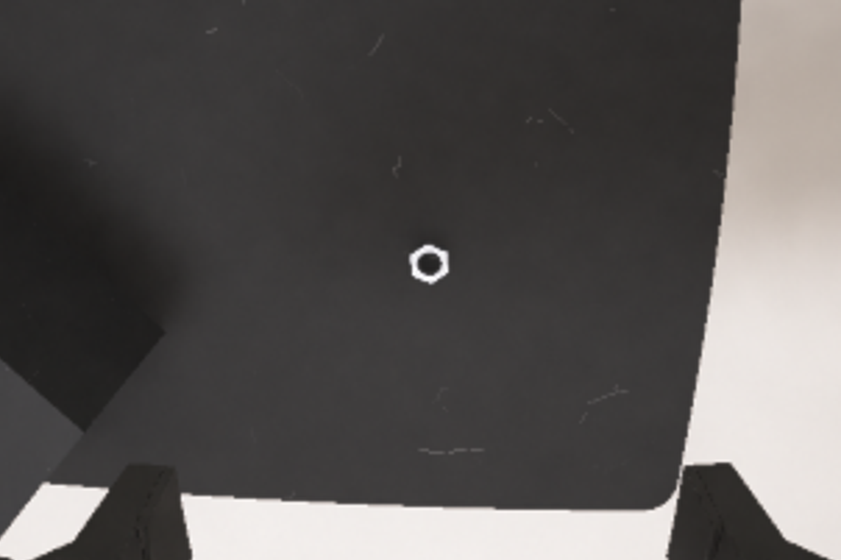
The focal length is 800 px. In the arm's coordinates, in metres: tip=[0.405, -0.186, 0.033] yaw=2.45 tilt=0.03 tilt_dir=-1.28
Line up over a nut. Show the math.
Nut: at (430, 274)
Going straight down, the gripper lands at: (438, 325)
Error right in the image ≈ -0.002 m
Error up in the image ≈ 0.017 m
Image right, in the arm's axes = (cos(yaw), sin(yaw)) = (cos(2.45), sin(2.45)) = (-0.770, 0.638)
Image up, in the arm's axes = (-sin(yaw), cos(yaw)) = (-0.638, -0.770)
Move = error right · image right + error up · image up = -0.002 · (-0.770, 0.638) + 0.017 · (-0.638, -0.770) = (-0.009, -0.014) m
Target = tip + move = (0.405, -0.186) + (-0.009, -0.014) = (0.396, -0.200) m
Length of the move = √((-0.009)² + (-0.014)²) = 0.017 m
Lined up to begin with (within 0.02 m)? 0.017 < 0.02, so yes
